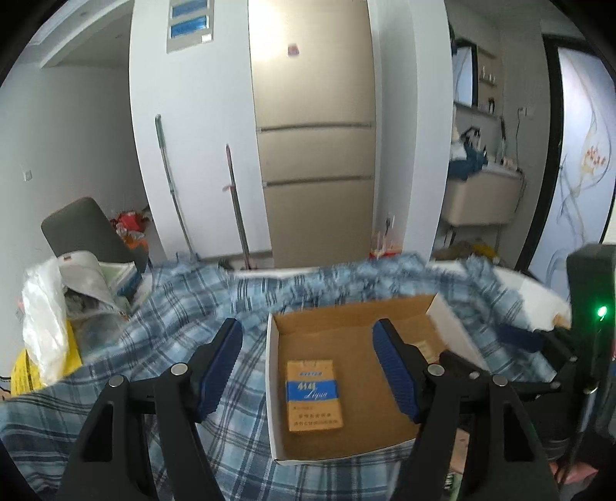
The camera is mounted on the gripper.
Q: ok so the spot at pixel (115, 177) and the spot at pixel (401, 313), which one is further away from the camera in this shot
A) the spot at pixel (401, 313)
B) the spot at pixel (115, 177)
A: B
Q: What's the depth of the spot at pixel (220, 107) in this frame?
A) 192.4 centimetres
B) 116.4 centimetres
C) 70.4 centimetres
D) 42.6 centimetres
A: B
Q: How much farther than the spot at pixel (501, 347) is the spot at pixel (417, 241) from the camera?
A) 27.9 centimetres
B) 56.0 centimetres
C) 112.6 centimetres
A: C
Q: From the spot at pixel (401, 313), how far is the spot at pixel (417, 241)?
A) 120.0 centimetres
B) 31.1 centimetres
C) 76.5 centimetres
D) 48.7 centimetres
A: A
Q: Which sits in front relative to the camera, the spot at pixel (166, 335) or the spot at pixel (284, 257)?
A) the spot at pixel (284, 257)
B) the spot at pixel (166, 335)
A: B
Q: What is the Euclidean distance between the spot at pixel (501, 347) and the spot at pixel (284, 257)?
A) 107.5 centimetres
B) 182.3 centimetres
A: A
